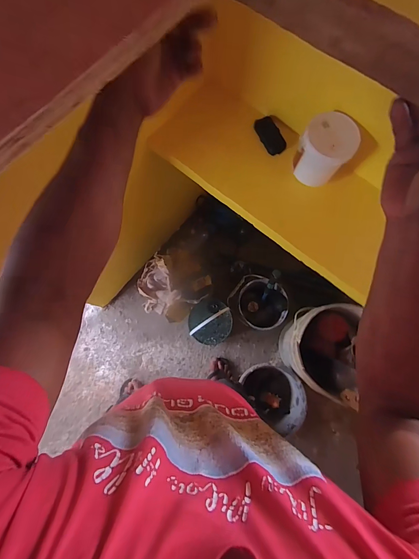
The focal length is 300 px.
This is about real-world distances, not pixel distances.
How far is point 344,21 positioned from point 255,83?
58.8 cm

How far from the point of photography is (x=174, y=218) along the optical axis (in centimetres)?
140.3

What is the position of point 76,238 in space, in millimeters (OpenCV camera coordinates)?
(-136, -45, 306)

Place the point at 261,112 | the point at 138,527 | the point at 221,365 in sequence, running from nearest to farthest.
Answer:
1. the point at 138,527
2. the point at 261,112
3. the point at 221,365

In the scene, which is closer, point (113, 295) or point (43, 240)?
point (43, 240)

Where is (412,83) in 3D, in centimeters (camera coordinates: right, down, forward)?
(16.6, -16.1, 22.5)

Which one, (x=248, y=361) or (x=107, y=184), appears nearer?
(x=107, y=184)

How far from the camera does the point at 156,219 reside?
52.34 inches

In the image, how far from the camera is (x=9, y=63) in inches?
6.86

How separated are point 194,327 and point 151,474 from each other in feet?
3.01

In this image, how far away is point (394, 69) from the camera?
224 mm

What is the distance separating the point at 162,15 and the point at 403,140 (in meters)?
0.23

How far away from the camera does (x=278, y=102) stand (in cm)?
73.1

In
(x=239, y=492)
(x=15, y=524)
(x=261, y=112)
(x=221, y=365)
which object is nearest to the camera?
(x=15, y=524)

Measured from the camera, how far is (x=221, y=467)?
0.949 ft

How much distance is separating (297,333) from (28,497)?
3.115ft

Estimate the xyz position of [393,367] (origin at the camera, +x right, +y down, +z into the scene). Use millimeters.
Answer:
(194, 90, 320)

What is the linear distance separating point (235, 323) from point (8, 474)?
122.8cm

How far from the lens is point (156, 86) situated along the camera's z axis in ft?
0.99

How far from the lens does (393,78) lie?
9.11 inches

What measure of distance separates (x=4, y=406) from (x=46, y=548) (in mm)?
83

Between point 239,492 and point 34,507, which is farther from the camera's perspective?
point 239,492

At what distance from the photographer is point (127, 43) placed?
0.18 meters
